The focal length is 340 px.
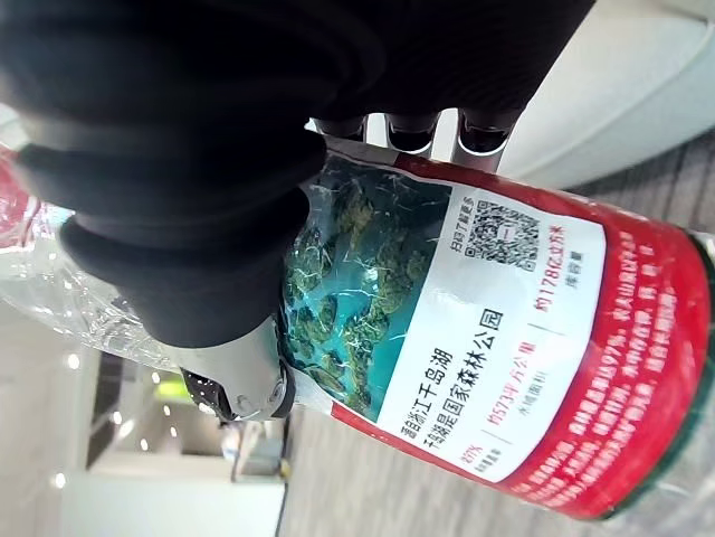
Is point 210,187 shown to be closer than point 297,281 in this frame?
Yes

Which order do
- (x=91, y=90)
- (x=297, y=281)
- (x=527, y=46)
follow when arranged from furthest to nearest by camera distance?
(x=297, y=281), (x=527, y=46), (x=91, y=90)

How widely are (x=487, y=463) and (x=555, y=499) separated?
0.020m

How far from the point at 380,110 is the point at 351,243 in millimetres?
29

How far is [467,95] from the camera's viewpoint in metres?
0.071

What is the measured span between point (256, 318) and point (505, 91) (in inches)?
2.82

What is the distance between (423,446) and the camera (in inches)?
3.33

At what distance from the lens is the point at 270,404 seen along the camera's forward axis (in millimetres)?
91

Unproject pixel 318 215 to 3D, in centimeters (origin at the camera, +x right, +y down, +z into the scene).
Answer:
(-0.7, -1.6, 8.2)

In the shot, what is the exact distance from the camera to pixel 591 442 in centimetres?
7.2

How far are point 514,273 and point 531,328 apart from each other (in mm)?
12

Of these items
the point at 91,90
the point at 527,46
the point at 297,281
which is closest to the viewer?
the point at 91,90

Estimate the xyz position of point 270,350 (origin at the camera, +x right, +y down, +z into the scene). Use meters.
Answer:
(-0.019, 0.017, 0.082)

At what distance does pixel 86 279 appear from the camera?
0.096 m

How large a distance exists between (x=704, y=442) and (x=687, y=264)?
3.8 centimetres

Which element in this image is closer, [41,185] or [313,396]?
[41,185]

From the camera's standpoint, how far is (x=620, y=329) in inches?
2.74

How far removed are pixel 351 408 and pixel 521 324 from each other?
0.046m

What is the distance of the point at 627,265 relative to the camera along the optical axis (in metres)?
0.073

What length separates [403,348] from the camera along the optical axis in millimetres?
76

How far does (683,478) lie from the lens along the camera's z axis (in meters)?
0.072

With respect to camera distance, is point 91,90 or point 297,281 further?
point 297,281

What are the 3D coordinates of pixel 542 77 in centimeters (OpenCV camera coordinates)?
(4.2, -4.4, 7.3)
